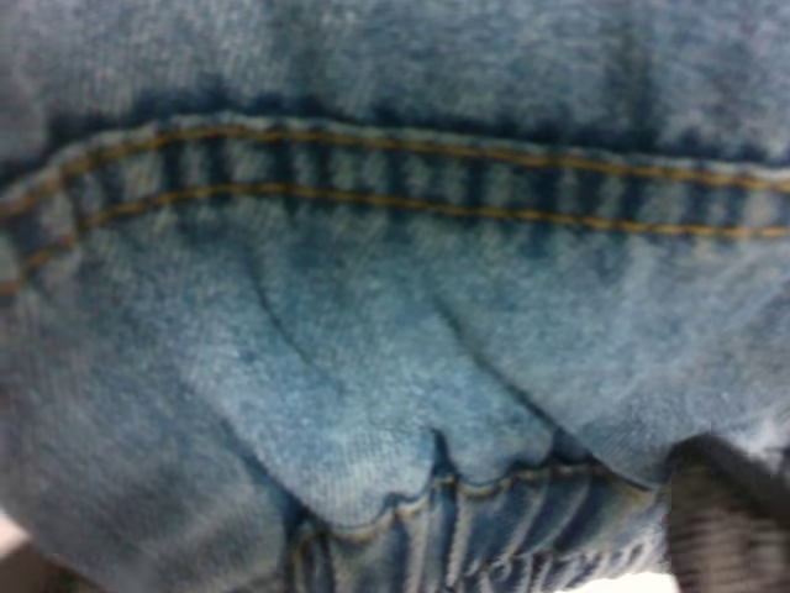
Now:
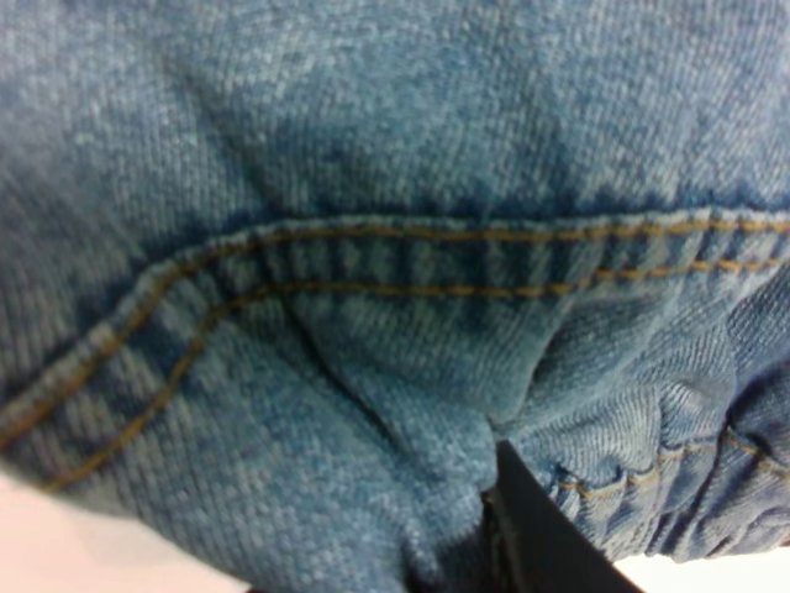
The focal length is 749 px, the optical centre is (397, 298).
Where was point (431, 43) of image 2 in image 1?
out of view
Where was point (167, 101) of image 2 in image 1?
out of view
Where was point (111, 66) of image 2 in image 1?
out of view
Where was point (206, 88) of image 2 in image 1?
out of view
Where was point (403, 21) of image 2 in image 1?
out of view
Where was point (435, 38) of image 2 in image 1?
out of view
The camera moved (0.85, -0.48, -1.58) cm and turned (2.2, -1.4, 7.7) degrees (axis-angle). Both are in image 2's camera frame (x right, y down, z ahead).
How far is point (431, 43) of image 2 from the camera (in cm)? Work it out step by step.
Same point in image 1: out of view, so can't triangulate
Estimated depth ≈ 8.8 cm
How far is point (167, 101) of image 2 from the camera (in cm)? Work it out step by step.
Same point in image 1: out of view, so can't triangulate
Estimated depth ≈ 8.6 cm
